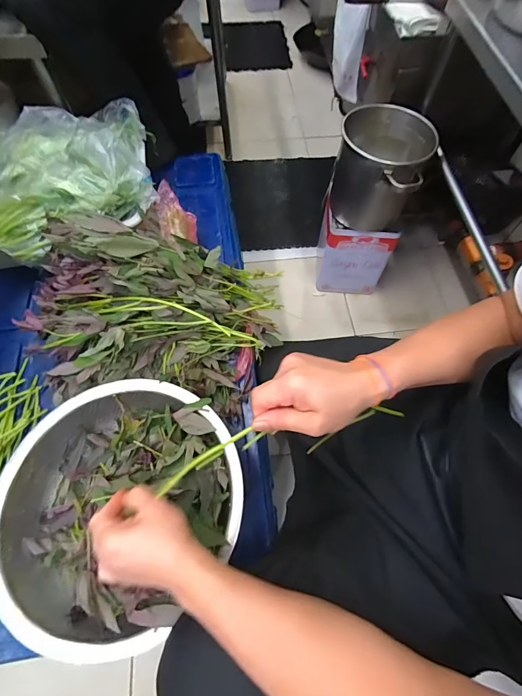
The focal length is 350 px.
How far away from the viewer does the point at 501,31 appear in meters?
0.704

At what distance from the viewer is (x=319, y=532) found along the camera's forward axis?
479 millimetres

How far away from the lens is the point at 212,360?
2.218 feet

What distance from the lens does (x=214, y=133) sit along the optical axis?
1680mm

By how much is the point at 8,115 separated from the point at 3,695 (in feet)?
4.854

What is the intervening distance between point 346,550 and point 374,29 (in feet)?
4.412

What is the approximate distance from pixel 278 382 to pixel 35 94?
1251mm

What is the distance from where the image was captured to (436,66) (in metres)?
0.868

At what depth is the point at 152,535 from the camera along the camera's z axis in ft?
1.246

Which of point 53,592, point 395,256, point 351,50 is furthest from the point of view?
point 395,256

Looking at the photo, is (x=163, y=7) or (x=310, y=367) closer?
(x=310, y=367)

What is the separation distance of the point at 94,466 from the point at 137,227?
0.463 metres

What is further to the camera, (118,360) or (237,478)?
(118,360)

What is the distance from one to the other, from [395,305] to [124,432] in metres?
1.097

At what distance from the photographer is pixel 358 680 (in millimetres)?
290

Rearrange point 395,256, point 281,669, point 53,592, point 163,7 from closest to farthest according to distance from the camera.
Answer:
point 281,669, point 53,592, point 163,7, point 395,256

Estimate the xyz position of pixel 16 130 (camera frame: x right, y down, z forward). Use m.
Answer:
(-0.506, -0.457, 0.728)

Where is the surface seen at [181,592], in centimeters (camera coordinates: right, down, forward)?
(-7.9, 24.7, 36.8)

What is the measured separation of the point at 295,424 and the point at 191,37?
1.763 meters

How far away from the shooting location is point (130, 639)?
45.4 cm

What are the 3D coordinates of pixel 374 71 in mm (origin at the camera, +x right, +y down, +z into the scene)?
(381, -924, 1101)

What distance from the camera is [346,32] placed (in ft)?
3.528

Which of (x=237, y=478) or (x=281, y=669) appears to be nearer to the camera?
(x=281, y=669)
